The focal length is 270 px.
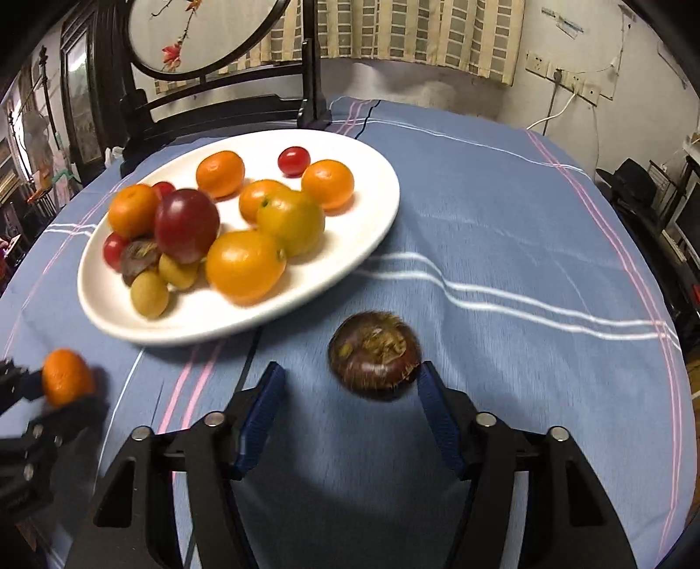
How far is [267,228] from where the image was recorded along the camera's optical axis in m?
0.131

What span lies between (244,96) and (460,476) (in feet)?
4.160

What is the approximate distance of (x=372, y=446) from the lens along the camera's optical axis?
0.103 meters

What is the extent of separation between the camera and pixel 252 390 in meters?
0.092

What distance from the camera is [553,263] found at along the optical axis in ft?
0.559

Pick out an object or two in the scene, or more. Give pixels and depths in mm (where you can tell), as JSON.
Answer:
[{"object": "plate", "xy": [367, 227]}, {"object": "blue striped tablecloth", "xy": [525, 227], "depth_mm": 198}, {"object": "loose dark water chestnut", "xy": [376, 355]}]

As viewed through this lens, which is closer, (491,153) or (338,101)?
(491,153)

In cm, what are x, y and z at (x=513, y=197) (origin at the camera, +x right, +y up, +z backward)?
(16.7, 10.4, -22.8)

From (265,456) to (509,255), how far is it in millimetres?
200

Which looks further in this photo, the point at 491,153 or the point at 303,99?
the point at 491,153

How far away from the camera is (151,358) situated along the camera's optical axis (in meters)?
0.122

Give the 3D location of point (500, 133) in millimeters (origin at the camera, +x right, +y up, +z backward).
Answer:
(272, 301, -370)

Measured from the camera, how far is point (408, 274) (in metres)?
0.152

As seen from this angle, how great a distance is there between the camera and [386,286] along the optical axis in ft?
0.491

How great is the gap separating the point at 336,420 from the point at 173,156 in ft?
1.385

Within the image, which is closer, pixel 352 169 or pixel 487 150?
pixel 352 169

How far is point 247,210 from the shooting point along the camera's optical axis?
0.520 feet

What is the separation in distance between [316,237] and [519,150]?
401mm
